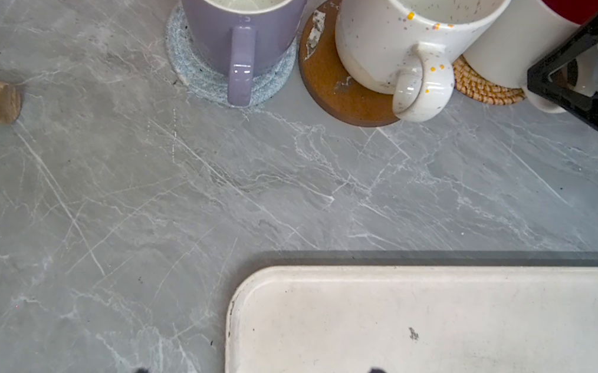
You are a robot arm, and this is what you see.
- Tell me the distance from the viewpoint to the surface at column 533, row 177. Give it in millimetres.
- 331 millimetres
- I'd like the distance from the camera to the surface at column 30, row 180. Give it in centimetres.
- 27 centimetres
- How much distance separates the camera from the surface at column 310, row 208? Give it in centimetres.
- 30 centimetres
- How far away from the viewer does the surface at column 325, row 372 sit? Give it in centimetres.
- 27 centimetres
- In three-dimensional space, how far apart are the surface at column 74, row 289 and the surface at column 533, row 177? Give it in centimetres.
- 35 centimetres
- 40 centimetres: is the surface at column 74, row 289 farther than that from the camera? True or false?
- false
